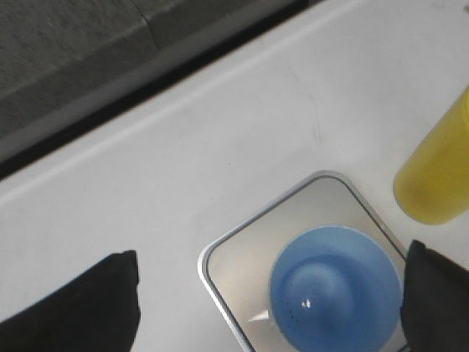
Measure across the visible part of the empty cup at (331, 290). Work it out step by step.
Physical size ≈ 7.3 cm
Edges: (287, 246), (384, 344)
Size in the image = √((384 − 287)² + (344 − 246)²) = 138 px
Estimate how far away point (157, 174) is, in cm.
37.3
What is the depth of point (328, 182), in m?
0.33
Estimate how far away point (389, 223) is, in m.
0.35
